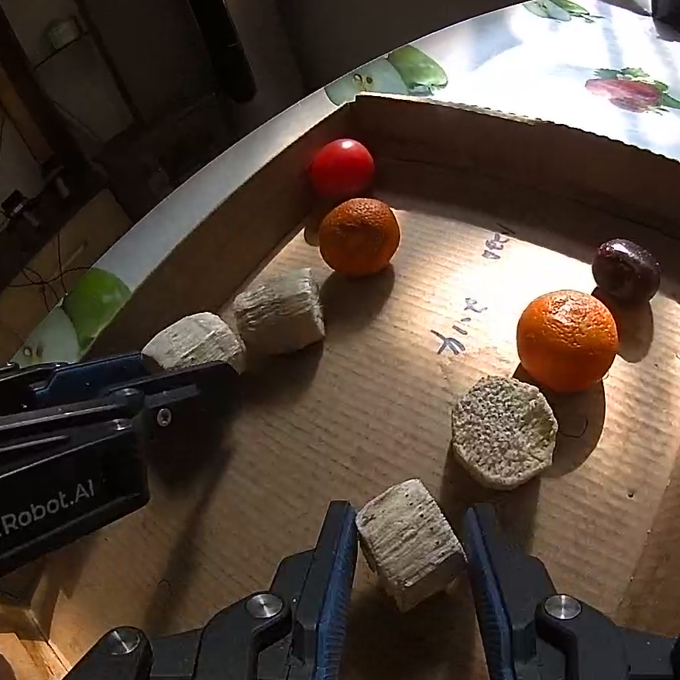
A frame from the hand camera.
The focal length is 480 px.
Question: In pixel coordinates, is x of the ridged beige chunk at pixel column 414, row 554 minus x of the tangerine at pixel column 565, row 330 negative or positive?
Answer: negative

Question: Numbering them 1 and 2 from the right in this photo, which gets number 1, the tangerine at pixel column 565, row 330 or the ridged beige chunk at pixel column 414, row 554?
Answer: the tangerine

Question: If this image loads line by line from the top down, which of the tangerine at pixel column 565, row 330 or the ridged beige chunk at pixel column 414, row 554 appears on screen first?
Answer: the tangerine

